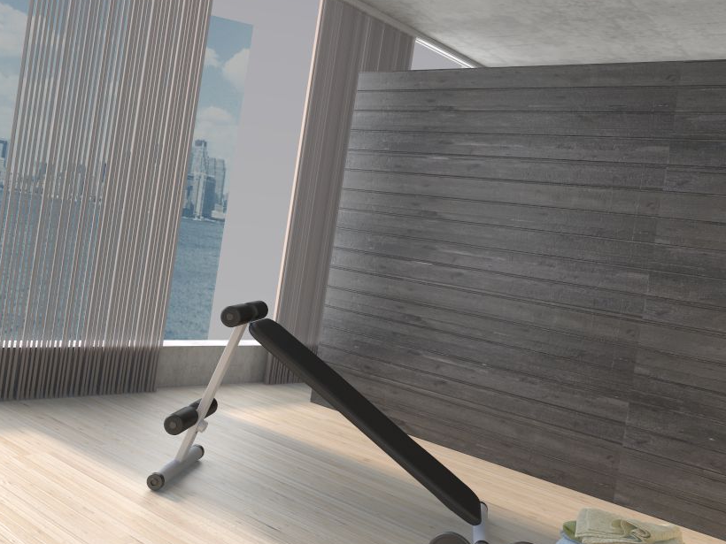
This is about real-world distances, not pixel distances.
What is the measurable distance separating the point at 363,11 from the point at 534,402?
311cm

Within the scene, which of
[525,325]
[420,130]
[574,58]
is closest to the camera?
[525,325]

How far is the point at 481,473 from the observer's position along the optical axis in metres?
4.01

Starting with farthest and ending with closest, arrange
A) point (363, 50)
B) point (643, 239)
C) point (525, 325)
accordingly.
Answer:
1. point (363, 50)
2. point (525, 325)
3. point (643, 239)

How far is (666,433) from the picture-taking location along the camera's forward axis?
372cm

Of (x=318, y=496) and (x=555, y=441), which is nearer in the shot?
(x=318, y=496)

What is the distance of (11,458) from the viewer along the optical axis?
10.2 ft

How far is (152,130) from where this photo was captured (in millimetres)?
4421

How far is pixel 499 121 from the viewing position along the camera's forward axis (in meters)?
4.36

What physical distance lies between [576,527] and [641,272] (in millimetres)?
1414

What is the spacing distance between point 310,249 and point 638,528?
3.21m

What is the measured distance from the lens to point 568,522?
9.76 feet

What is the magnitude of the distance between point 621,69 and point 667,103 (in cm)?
30

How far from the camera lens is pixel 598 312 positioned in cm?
395

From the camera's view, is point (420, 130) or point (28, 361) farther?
point (420, 130)

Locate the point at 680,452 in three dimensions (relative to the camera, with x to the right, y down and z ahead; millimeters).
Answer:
(1451, 826, 3678)

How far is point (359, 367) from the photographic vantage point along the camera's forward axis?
15.9 ft

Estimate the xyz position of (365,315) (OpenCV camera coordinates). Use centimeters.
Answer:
(1, 27, 484)

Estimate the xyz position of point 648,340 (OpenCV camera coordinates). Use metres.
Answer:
(1.35, 0.32, 3.80)

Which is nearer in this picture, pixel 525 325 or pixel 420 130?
pixel 525 325

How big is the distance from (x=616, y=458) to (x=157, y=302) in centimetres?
266

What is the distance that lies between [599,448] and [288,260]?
243 centimetres

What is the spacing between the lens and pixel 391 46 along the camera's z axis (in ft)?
19.5
